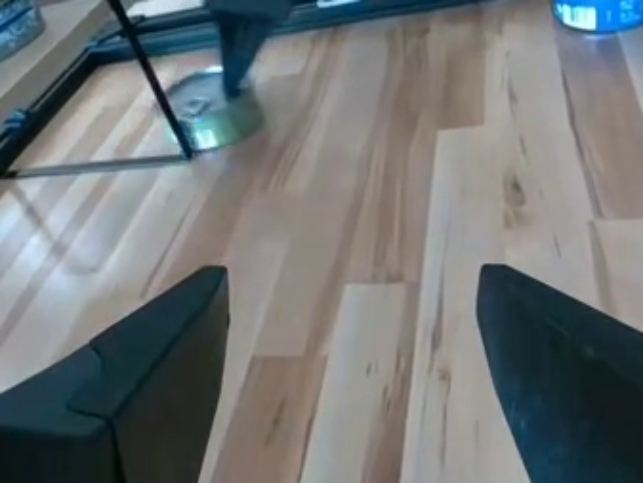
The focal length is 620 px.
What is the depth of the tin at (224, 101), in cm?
52.3
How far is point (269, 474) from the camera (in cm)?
28.0
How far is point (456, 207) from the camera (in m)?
0.379
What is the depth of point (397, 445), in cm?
27.3
